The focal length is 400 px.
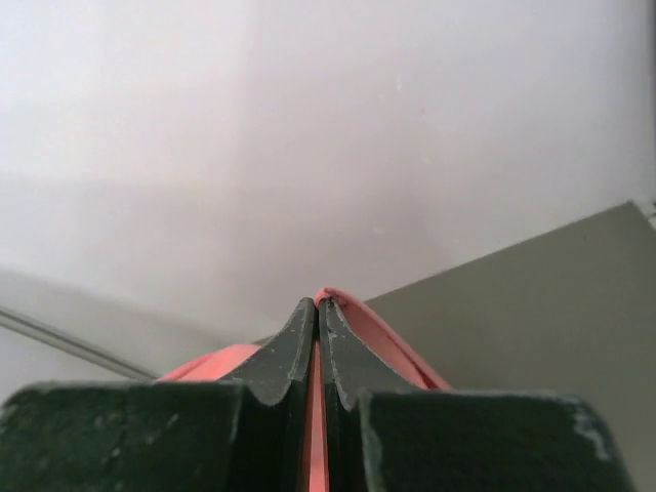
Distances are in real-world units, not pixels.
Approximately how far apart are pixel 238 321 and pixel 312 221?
0.36m

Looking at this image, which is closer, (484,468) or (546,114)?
(484,468)

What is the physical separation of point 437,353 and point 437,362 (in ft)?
0.06

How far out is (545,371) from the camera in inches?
22.79

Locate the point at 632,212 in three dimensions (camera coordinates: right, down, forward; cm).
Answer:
(49.3, -5.9, 64.1)

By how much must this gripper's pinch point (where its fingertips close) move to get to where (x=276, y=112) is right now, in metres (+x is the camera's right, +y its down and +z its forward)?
(-0.065, -0.202, 0.383)

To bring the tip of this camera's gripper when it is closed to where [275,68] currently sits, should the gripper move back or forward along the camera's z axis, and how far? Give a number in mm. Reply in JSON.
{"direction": "forward", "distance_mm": 341}

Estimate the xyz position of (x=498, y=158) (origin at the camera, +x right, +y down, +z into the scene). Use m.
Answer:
(0.253, -0.135, 0.593)

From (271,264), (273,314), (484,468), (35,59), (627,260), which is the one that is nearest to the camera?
(484,468)

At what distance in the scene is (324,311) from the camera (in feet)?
0.42

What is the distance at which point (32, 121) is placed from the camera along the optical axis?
0.54 m

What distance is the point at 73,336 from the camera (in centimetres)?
95.1

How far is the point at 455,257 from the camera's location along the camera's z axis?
0.76 metres

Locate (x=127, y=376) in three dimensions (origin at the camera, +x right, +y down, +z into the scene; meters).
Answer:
(-0.526, 0.334, 1.047)

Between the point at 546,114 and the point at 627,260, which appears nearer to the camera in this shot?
the point at 546,114

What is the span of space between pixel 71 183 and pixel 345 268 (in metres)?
0.48

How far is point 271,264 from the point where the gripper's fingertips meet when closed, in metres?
0.63

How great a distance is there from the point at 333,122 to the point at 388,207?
182 millimetres

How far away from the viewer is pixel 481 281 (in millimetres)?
724

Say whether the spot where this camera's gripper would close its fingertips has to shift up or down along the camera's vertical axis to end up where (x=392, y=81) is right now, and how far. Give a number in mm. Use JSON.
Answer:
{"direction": "up", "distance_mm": 232}

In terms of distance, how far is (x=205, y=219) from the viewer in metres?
0.68

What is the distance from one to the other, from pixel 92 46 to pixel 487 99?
492 mm

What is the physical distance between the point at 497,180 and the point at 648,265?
0.25 meters

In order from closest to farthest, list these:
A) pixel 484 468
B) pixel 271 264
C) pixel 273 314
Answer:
pixel 484 468, pixel 271 264, pixel 273 314

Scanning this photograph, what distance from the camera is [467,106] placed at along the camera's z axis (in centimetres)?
53.0

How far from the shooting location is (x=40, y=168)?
592mm

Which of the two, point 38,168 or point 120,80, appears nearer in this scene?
point 120,80
